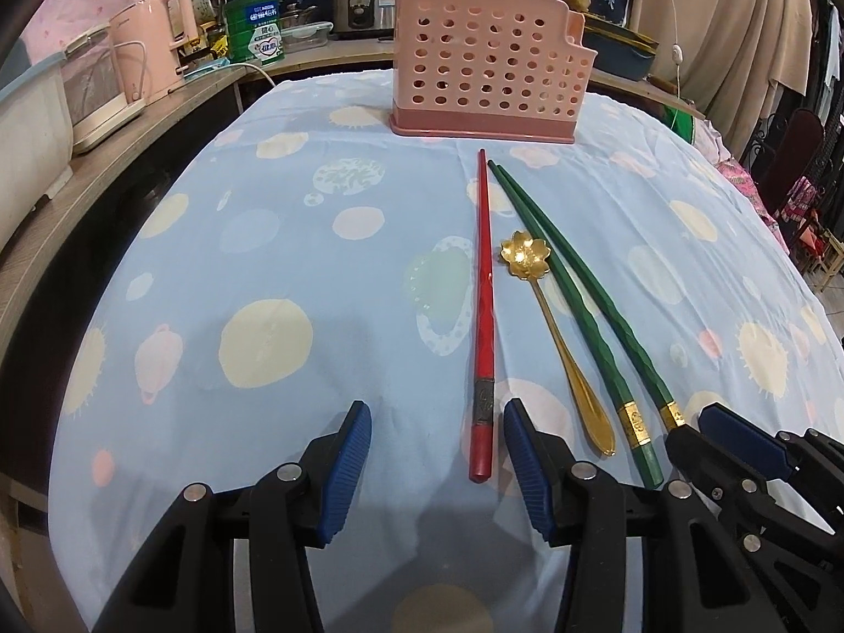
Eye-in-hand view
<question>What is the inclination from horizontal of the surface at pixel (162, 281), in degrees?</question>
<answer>0°</answer>
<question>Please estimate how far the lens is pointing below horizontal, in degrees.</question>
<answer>55°</answer>
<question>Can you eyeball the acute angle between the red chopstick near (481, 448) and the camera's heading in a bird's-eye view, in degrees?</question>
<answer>4°</answer>
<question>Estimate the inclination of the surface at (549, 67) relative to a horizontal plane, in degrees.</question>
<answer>88°</answer>
